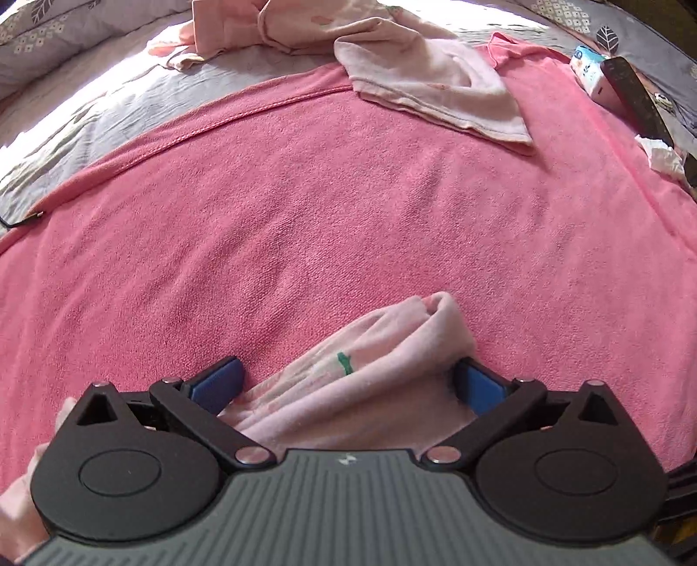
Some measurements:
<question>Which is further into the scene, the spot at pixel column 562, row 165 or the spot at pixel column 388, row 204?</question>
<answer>The spot at pixel column 562, row 165</answer>
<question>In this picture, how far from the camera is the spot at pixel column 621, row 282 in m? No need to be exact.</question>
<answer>Approximately 0.17 m</answer>
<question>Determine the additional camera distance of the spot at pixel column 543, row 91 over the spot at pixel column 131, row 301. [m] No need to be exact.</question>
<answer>Approximately 0.16 m</answer>
